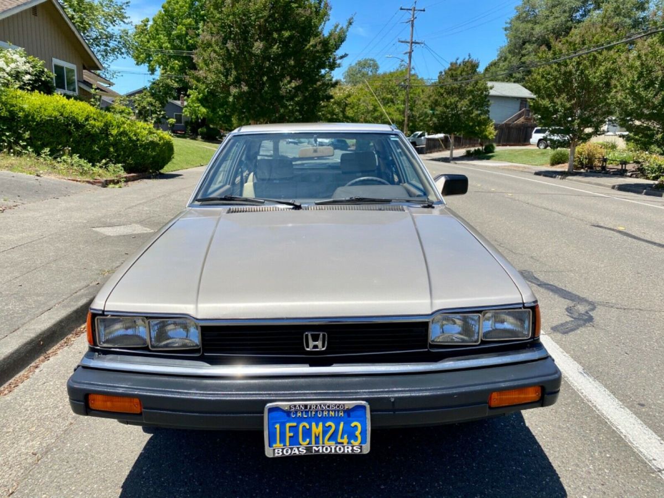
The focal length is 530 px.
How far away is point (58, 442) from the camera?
281cm

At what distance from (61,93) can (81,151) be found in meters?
10.6

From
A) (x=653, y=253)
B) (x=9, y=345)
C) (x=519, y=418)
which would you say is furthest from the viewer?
(x=653, y=253)

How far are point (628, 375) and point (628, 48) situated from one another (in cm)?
3089

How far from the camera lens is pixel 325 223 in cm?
293

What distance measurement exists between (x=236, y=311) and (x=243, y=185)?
1.79m

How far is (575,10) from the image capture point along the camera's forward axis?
6900cm

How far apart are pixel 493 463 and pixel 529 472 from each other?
165mm

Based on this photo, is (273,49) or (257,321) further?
(273,49)

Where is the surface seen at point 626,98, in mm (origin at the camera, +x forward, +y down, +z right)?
(17781, -5050, 9906)

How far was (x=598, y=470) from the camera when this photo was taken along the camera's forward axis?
2.56 meters

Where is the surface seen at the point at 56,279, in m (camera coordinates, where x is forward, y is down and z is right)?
(5.16, 0.29, -2.69)

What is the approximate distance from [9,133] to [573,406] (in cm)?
1364

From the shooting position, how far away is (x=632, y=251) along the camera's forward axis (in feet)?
25.1

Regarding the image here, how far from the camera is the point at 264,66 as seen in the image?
73.0 feet

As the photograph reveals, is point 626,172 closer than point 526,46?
Yes

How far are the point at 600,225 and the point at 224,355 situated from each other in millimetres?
9532

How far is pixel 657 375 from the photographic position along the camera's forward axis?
3.62m

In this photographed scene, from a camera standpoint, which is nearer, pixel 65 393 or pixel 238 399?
pixel 238 399

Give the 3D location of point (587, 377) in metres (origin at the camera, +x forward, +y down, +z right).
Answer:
(3.56, 0.87, 1.72)

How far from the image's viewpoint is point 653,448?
274cm

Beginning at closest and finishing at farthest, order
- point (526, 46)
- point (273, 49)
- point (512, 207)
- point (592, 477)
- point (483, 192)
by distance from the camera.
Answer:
point (592, 477), point (512, 207), point (483, 192), point (273, 49), point (526, 46)

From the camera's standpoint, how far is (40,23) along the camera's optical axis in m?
21.4
